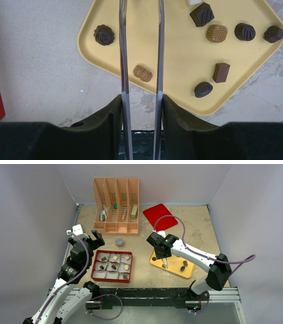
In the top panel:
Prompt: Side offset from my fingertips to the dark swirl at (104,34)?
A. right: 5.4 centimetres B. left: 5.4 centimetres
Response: B. left: 5.4 centimetres

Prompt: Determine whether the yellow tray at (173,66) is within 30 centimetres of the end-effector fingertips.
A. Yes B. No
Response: A. Yes

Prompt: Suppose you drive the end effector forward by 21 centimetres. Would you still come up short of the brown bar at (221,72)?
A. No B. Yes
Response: A. No

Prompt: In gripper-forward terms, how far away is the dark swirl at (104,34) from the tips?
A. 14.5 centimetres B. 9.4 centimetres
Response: B. 9.4 centimetres

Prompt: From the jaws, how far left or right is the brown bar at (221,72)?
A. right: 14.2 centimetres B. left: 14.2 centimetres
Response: A. right: 14.2 centimetres

